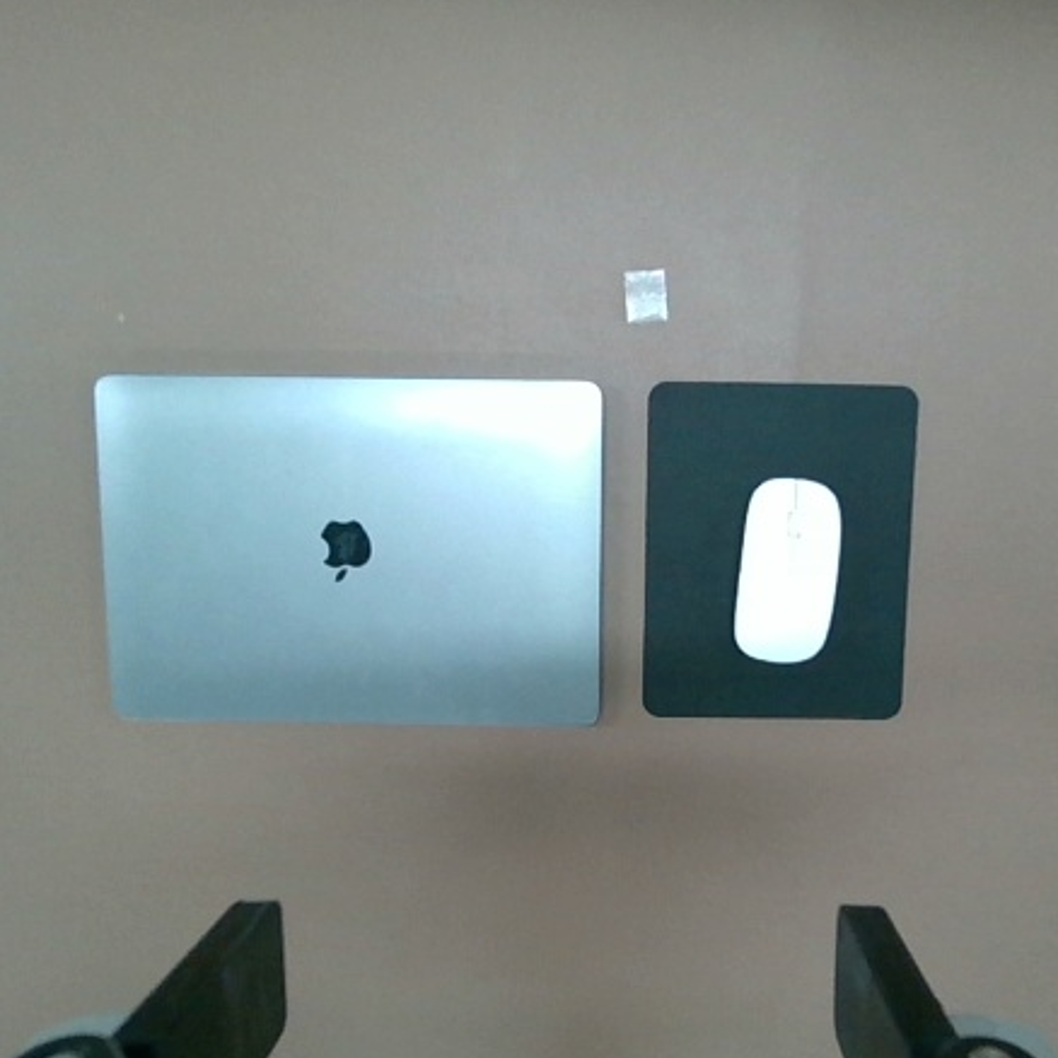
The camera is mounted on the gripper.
which is narrower irl: the white mouse or the silver laptop?
[1] the white mouse [2] the silver laptop
1
Judging by the photo, is the white mouse more to the left or more to the right than the silver laptop?
[1] left [2] right
2
Measured against the small pale scrap, does the silver laptop sit left or right in the frame?
[1] left [2] right
1
